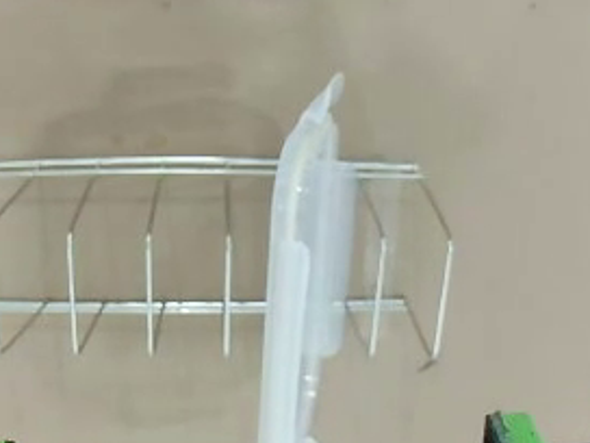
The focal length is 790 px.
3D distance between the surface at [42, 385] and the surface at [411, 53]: 0.311 metres
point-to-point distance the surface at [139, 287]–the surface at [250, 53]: 0.156 metres
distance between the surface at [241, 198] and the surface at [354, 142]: 0.073 metres
